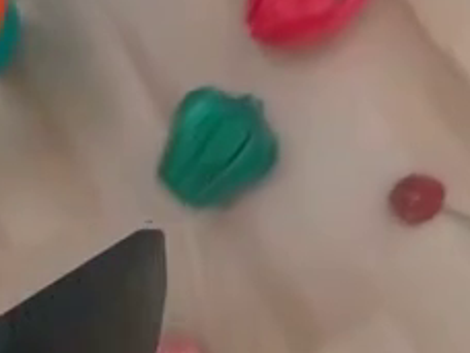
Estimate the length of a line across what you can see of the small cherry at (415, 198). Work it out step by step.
Real size ≈ 2.6 cm
Edges: (397, 218), (436, 178)
Apparent size = √((436 − 397)² + (218 − 178)²) = 56 px
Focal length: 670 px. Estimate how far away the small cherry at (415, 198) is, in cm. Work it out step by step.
Distance = focal length × real size ÷ apparent size = 670 × 2.6 ÷ 56 = 31.1 cm
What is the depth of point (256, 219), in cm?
32.5
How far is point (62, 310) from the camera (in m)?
0.074
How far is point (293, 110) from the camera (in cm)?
33.5
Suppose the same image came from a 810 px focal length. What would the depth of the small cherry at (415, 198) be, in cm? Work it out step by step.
Distance = focal length × real size ÷ apparent size = 810 × 2.6 ÷ 56 = 37.6 cm
